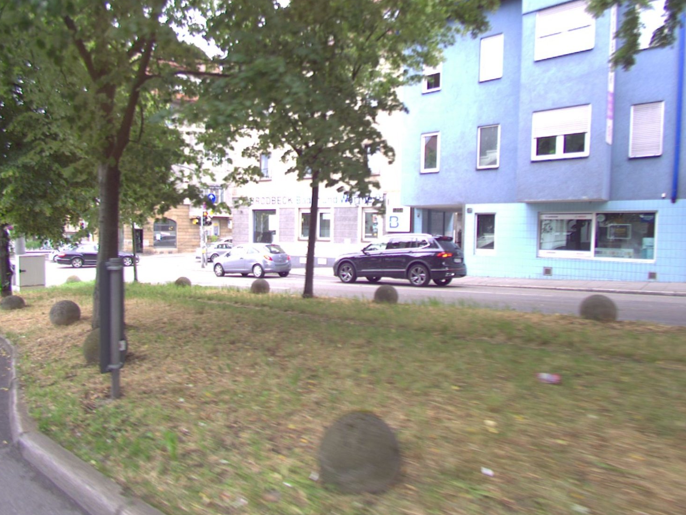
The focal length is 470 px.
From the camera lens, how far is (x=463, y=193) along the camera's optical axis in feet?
61.8

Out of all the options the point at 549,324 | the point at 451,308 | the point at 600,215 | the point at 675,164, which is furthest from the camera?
the point at 600,215

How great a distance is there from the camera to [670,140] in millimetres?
14691

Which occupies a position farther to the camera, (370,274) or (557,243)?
(557,243)

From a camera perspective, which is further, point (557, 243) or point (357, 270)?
point (557, 243)

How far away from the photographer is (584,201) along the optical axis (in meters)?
16.1

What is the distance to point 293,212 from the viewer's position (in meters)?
25.9

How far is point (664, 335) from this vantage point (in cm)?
539

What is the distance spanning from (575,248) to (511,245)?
209cm

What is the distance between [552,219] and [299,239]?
13.3m

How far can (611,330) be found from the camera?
5892 millimetres

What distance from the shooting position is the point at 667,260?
48.8ft

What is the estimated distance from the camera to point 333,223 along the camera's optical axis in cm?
2984

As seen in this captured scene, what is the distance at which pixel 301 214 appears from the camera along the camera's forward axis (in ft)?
84.9

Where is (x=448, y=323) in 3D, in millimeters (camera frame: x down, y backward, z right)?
(916, -6799, 1498)

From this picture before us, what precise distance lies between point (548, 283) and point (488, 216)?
6.49 metres

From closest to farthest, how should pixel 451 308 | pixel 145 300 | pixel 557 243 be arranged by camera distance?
pixel 451 308 → pixel 145 300 → pixel 557 243

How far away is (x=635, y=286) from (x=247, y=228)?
19628 millimetres

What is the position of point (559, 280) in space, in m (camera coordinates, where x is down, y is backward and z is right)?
(0.75, -16.78, 7.52)

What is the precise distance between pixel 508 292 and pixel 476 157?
7.37 metres

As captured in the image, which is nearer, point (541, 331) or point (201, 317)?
point (541, 331)

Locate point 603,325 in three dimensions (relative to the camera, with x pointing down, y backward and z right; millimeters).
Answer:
(855, -6275, 3362)

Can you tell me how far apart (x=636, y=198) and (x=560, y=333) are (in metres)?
11.9
